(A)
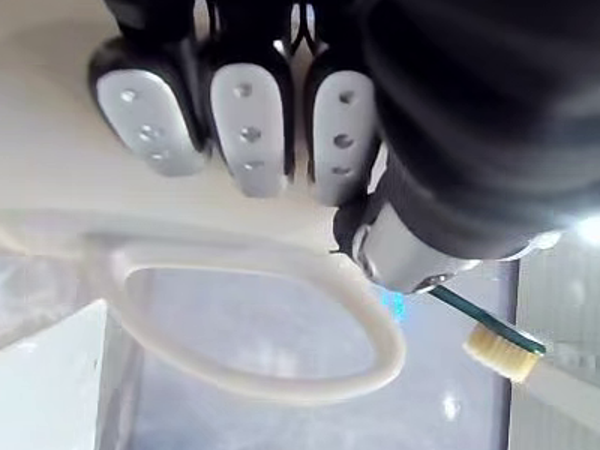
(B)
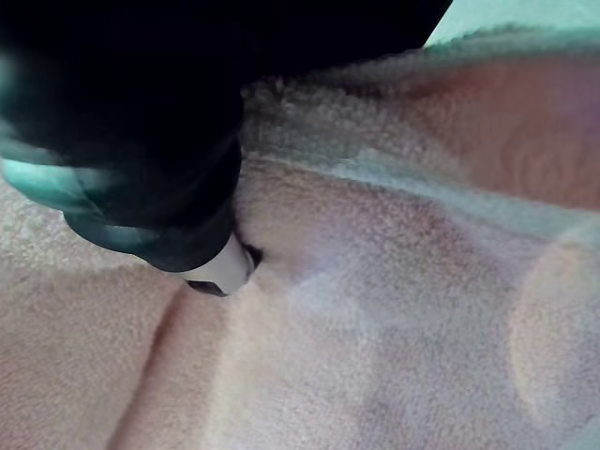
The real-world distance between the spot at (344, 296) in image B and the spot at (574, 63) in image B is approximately 11.9 centimetres.
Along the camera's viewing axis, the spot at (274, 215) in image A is 14.3 centimetres out.
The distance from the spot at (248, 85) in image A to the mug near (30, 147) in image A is 6.8 centimetres.
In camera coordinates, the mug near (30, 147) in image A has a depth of 12.4 centimetres.
